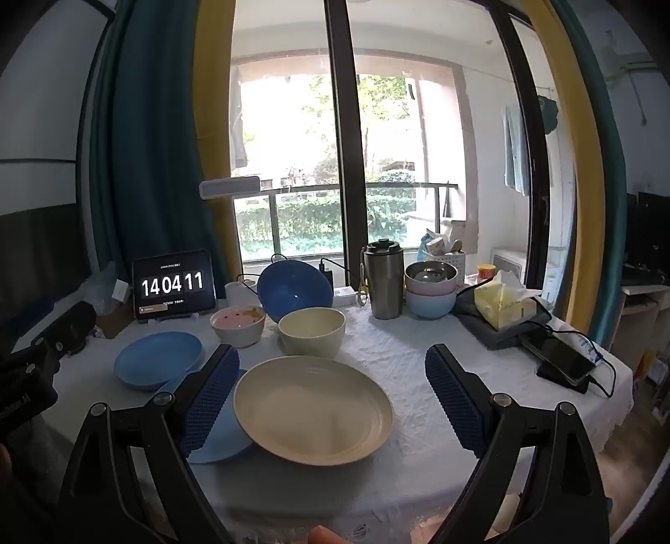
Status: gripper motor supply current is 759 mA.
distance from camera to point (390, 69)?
1.813 m
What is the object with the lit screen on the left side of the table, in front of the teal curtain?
A digital clock
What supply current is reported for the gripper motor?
The reported supply current is 759 mA.
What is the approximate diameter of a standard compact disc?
A standard compact disc is approximately 12 centimetres in diameter.
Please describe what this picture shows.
Two black gripper fingers with ridged pads reach toward a table with a white cloth that holds plates, bowls, a metal container and a digital clock, in front of a large window with teal and yellow curtains.
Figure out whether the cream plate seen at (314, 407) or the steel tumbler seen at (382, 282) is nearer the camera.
The cream plate
